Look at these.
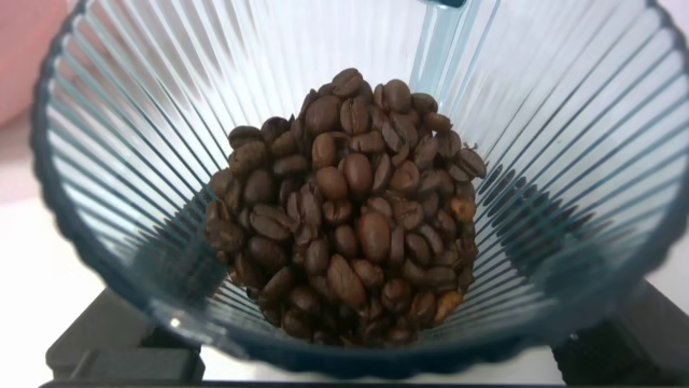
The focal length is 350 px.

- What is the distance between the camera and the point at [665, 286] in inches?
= 5.4
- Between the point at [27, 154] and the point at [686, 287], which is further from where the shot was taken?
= point at [27, 154]
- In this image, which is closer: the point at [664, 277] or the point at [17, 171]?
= point at [664, 277]
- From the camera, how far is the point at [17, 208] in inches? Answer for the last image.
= 6.1
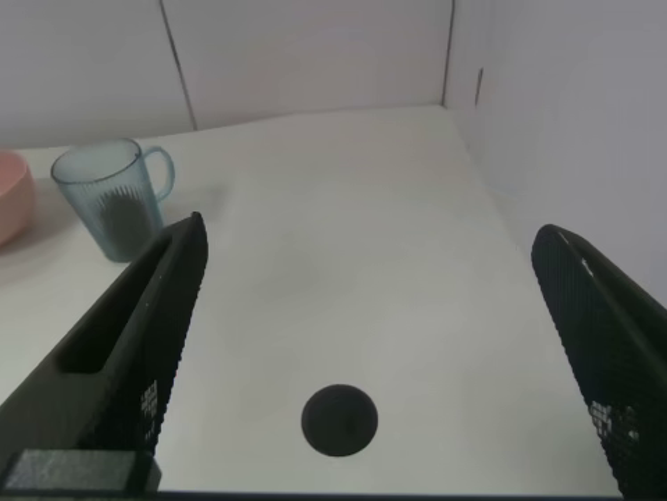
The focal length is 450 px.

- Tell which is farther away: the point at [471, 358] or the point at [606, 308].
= point at [471, 358]
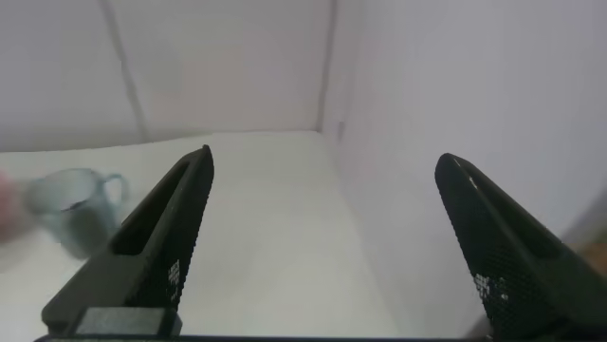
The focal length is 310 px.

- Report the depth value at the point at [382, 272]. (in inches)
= 17.5
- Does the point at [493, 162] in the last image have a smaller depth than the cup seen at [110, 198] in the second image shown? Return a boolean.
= True
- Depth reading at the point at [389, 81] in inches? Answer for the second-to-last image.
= 27.6
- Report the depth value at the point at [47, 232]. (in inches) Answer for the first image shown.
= 5.9
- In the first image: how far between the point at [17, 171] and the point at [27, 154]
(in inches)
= 0.4
